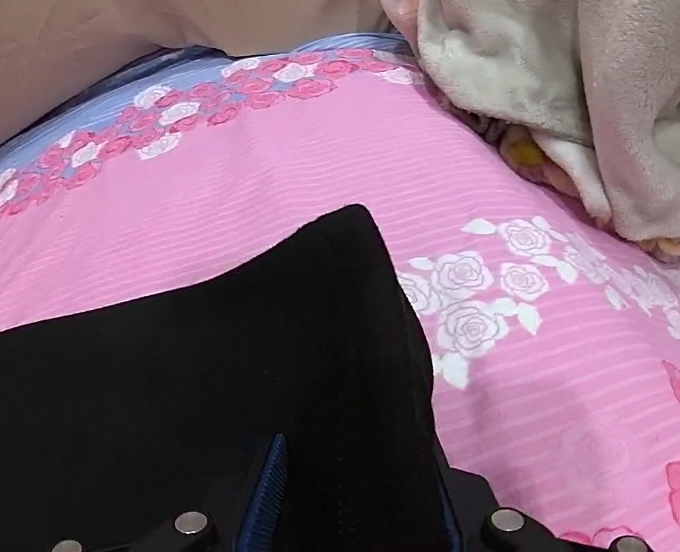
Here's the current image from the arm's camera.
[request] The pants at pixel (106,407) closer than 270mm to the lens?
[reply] Yes.
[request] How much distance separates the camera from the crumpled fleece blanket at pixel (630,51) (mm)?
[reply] 163mm.
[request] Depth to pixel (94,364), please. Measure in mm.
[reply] 153mm.
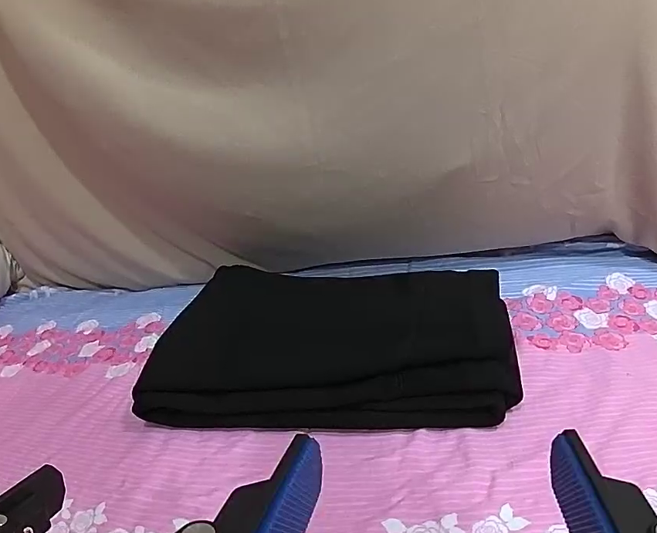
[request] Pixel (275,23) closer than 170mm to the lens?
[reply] No.
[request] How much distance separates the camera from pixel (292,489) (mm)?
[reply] 98mm.
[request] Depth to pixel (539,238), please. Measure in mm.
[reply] 528mm.
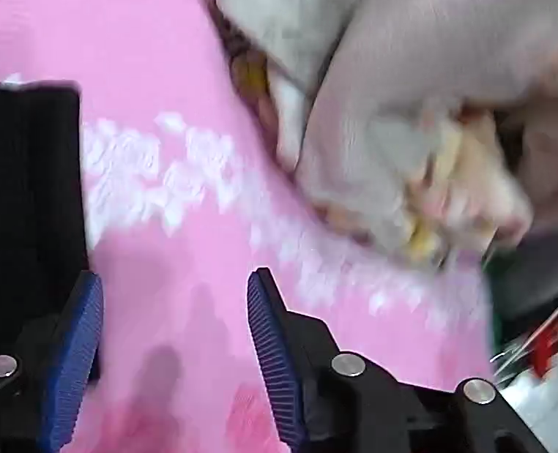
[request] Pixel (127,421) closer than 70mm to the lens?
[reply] No.
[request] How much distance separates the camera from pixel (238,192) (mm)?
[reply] 198mm.
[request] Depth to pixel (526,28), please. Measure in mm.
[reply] 219mm.
